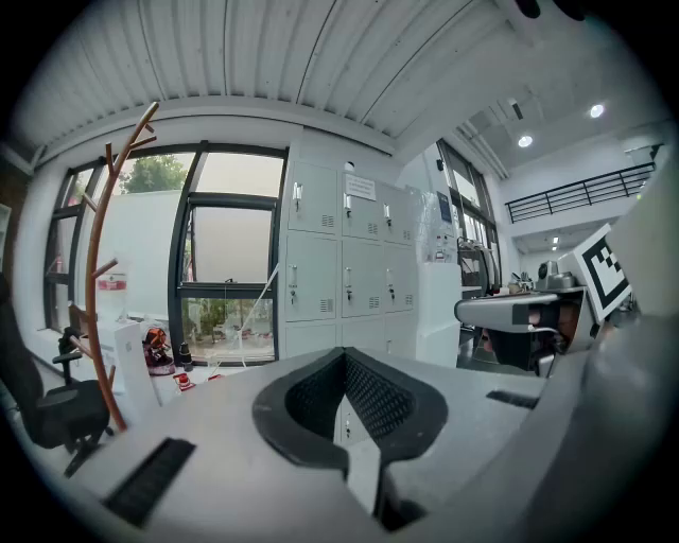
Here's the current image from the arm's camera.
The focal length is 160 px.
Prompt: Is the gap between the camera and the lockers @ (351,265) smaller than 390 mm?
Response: No

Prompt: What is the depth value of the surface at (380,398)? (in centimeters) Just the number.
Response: 6.5

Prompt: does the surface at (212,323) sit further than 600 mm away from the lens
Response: Yes

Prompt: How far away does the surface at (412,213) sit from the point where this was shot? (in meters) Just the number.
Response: 1.143

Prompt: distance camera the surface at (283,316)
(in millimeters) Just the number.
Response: 719

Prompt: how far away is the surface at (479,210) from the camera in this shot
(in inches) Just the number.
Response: 132.7

